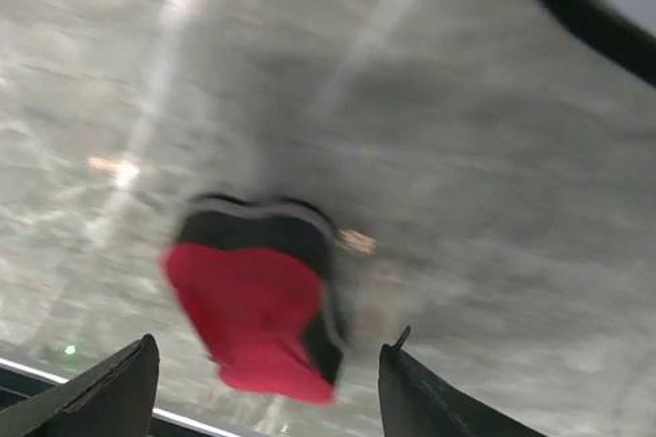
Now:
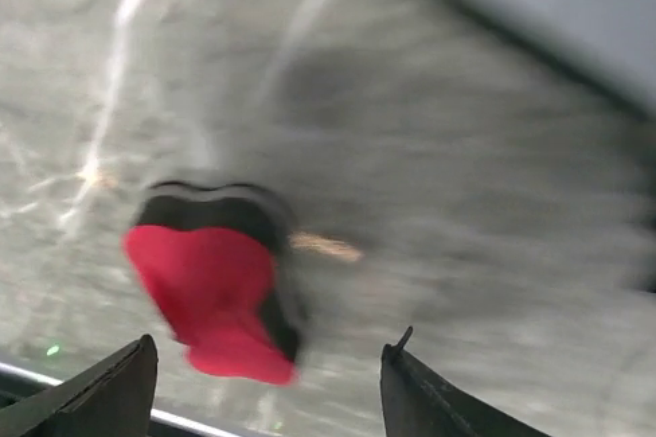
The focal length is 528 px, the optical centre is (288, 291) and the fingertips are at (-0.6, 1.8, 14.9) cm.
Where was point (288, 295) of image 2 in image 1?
[331, 315]
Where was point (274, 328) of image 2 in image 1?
[316, 350]
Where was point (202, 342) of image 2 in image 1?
[238, 360]
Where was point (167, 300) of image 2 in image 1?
[204, 319]
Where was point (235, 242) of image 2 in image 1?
[281, 264]
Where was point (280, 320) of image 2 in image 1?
[323, 342]
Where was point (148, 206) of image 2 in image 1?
[188, 220]
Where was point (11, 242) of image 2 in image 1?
[34, 249]
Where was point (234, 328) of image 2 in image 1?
[274, 348]
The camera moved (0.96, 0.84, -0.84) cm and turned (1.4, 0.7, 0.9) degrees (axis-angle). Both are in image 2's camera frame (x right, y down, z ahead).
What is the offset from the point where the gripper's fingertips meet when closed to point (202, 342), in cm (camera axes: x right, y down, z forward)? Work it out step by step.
Same point in image 1: (238, 360)
Lens distortion: small
Without the rotation = (238, 360) rotated by (-1.4, -0.7, -0.9) degrees = (232, 374)
Disparity in y = 374 - 342 = 32 px
Pixels from centre = 374 - 291 = 83 px
Depth = (focal length * move down - pixels from centre * move ahead) / disparity = (528 * 0.84 - 83 * (-0.84)) / 32 = (443.52 - (-69.72)) / 32 = 513.24 / 32 = 16.0 cm
Right of the camera = (x - centre x) * depth / focal length = (202 - 288) * 16.0 / 528 = -2.6 cm
Down from the camera = (y - centre y) * depth / focal length = (342 - 291) * 16.0 / 528 = 1.5 cm
Offset = (right, down, depth) - fingertips = (-2.6, 1.5, 16.0) - (-0.6, 1.8, 14.9) = (-2.0, -0.3, 1.1) cm
Between the fingers? maybe
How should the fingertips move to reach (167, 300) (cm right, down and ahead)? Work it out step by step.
Same point in image 1: (204, 319)
Lens distortion: small
Without the rotation = (204, 319) rotated by (-1.4, -0.7, -0.9) degrees = (198, 333)
Disparity in y = 333 - 300 = 33 px
Pixels from centre = 333 - 291 = 42 px
Depth = (focal length * move down - pixels from centre * move ahead) / disparity = (528 * 0.84 - 42 * (-0.84)) / 33 = (443.52 - (-35.28)) / 33 = 478.8 / 33 = 14.5 cm
Right of the camera = (x - centre x) * depth / focal length = (167 - 288) * 14.5 / 528 = -3.3 cm
Down from the camera = (y - centre y) * depth / focal length = (300 - 291) * 14.5 / 528 = 0.2 cm
Offset = (right, down, depth) - fingertips = (-3.3, 0.2, 14.5) - (-0.6, 1.8, 14.9) = (-2.7, -1.6, -0.4) cm
Between the fingers? maybe
